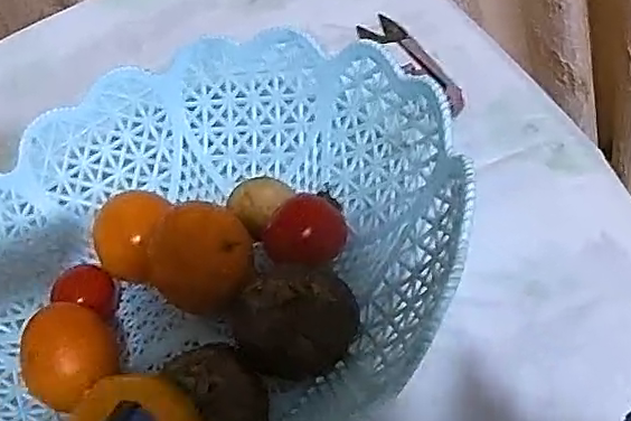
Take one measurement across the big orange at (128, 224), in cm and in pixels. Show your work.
Real size ≈ 3.4 cm
Endpoints: (112, 274), (140, 190)
Size in the image = √((140 − 112)² + (274 − 190)²) = 89 px
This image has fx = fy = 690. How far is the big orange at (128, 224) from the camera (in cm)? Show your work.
Distance from the camera = focal length × real size ÷ size in the image = 690 × 3.4 ÷ 89 = 26.4 cm
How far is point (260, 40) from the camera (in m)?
0.270
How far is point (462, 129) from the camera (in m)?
0.288
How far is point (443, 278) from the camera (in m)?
0.174
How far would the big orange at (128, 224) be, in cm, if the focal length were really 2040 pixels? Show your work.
Distance from the camera = focal length × real size ÷ size in the image = 2040 × 3.4 ÷ 89 = 77.9 cm
